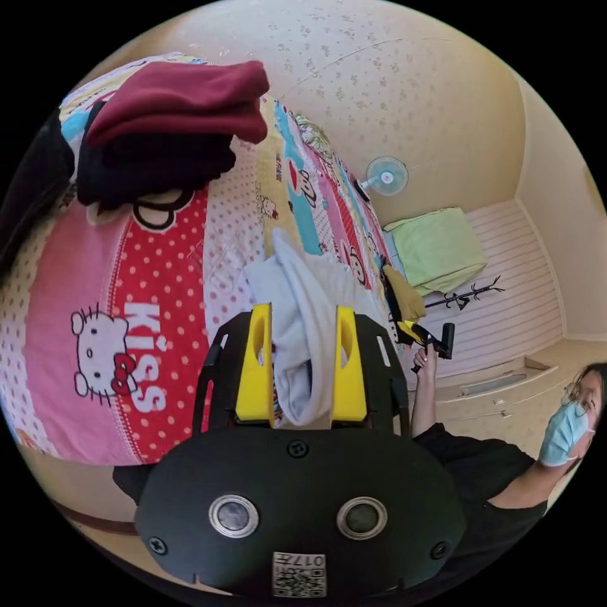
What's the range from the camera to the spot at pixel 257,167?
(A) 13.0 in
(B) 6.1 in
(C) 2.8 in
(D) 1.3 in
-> A
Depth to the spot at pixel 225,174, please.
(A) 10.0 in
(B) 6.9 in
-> A
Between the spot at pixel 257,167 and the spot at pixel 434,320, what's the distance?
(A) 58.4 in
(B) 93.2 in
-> B
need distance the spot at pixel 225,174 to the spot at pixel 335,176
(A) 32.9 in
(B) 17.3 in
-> A
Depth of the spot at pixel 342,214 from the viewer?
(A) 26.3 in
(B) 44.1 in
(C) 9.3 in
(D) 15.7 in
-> A
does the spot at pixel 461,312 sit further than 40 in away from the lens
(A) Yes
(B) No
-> A
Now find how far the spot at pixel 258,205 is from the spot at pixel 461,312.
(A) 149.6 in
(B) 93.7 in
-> B
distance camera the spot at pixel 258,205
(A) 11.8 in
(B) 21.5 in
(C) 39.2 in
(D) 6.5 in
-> A
